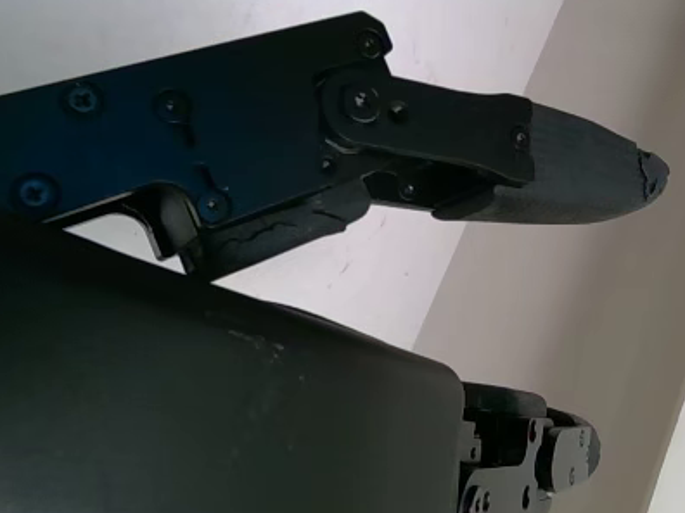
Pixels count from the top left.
Work out how far the point at (658, 118) is from the camera's viewpoint.
1. 145mm
2. 691mm
3. 317mm
2
How far away from the viewer does the point at (393, 306) sit?
1. 371mm
2. 565mm
3. 244mm
4. 860mm
2
Camera distance of the point at (450, 329)?
1. 651mm
2. 307mm
1
What's the length of the vector from the point at (348, 282) to the point at (658, 118)?
1. 279mm
2. 430mm
3. 661mm
2
